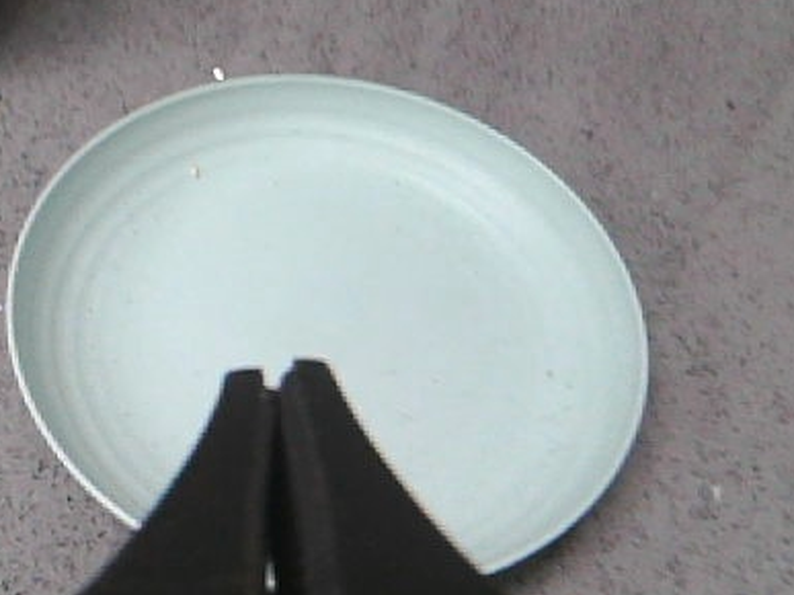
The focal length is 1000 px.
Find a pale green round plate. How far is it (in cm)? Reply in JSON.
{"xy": [269, 220], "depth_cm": 36.6}
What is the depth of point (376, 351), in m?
0.330
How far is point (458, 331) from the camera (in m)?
0.339
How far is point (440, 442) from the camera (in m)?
0.309
